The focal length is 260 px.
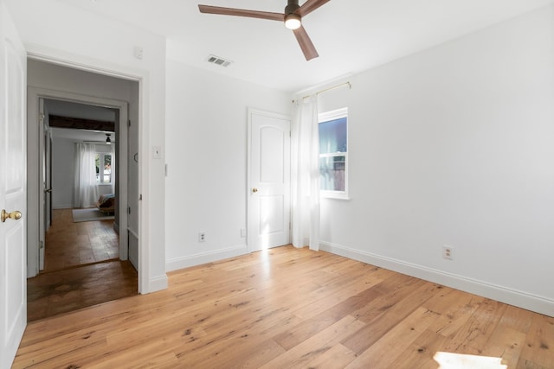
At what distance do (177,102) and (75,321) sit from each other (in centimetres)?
237

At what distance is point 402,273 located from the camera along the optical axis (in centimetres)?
305

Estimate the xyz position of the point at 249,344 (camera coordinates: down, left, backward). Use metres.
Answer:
(1.09, 0.19, -1.78)

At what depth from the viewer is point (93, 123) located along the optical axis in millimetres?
6336

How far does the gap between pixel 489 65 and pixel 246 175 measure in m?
2.96

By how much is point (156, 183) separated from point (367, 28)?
251 cm

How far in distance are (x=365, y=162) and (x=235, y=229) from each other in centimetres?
201

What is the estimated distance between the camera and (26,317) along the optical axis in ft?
6.57

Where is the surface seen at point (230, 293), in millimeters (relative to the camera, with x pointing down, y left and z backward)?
(1066, 453, -2553)

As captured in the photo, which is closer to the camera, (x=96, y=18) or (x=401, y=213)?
(x=96, y=18)

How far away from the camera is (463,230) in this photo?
261 cm

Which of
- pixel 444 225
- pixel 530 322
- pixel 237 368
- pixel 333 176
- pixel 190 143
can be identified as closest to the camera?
pixel 237 368

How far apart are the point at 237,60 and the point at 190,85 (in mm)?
679

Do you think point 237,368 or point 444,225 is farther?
point 444,225

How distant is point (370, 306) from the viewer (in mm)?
2305

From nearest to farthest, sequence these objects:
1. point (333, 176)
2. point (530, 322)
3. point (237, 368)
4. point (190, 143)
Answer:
point (237, 368)
point (530, 322)
point (190, 143)
point (333, 176)

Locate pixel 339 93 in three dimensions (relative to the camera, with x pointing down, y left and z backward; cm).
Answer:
(-129, -89, -370)

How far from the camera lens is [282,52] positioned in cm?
292

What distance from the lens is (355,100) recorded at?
3.51 meters

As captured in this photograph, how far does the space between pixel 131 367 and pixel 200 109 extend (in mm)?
2722

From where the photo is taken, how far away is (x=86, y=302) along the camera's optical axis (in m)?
2.37

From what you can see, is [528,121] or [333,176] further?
[333,176]

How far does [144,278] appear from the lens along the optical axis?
2.53 meters
